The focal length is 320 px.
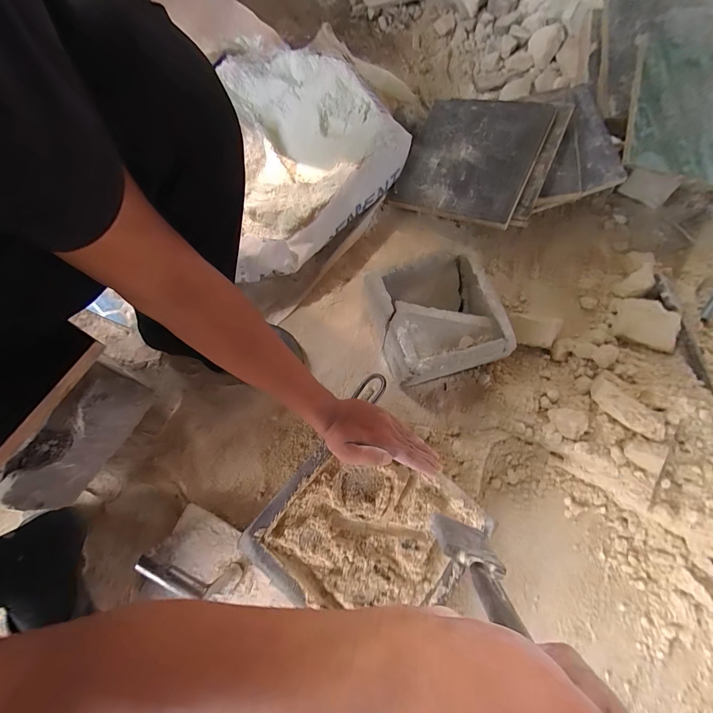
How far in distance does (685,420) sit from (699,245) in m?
0.476

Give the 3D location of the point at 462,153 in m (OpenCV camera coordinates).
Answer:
(0.213, -0.409, 0.650)

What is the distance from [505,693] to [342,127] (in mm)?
817

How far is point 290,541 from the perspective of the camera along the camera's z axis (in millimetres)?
409

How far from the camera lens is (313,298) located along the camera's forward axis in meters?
0.642

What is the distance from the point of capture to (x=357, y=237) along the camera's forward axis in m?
0.680

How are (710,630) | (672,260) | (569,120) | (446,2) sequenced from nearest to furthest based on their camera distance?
(710,630) < (569,120) < (672,260) < (446,2)

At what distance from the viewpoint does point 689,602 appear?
0.495m

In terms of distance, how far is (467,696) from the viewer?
0.132 meters

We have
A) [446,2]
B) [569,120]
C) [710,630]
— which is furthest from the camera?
[446,2]

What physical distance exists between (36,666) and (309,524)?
25.9 centimetres

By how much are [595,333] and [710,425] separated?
214mm

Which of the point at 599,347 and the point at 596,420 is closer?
the point at 596,420

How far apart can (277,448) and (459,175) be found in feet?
2.070

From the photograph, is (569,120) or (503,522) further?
(569,120)

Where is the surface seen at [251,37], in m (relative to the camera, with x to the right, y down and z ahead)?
(-0.223, -0.675, 0.682)

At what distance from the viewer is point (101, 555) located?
50.9 cm

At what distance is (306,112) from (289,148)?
0.251 feet

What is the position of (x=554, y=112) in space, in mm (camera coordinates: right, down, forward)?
(387, -476, 630)

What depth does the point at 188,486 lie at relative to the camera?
53.6 centimetres

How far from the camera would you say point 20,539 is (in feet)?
1.375

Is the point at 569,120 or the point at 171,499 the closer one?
the point at 171,499

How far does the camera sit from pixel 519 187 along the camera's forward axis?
61.3cm
